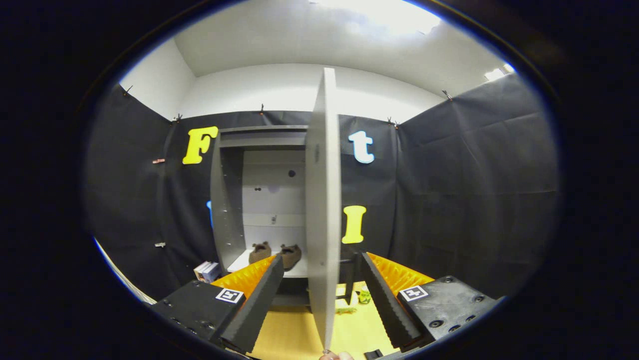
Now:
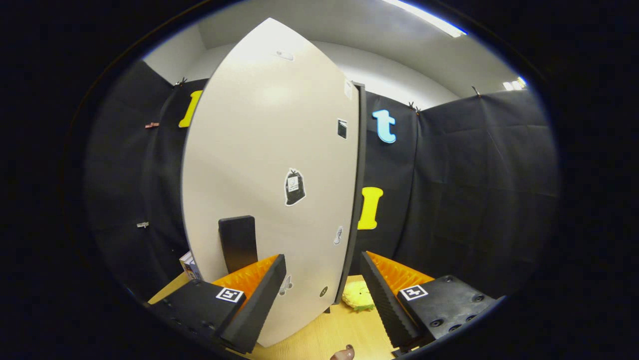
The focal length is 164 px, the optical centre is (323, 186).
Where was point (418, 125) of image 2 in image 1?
[397, 139]
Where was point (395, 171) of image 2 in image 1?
[377, 188]
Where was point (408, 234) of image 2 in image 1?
[397, 245]
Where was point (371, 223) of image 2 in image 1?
[357, 237]
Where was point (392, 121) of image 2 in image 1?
[369, 140]
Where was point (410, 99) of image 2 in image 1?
[388, 114]
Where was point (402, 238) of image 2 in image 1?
[391, 249]
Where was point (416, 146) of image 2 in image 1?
[397, 161]
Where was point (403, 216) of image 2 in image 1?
[390, 228]
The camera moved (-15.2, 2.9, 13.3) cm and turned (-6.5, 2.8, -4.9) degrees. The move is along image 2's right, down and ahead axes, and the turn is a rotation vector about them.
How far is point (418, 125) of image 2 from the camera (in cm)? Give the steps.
In image 1: (397, 139)
Lens distortion: too large to triangulate
Estimated depth ≈ 105.2 cm
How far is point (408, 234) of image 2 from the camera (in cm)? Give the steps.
In image 1: (397, 245)
Lens distortion: too large to triangulate
Estimated depth ≈ 103.2 cm
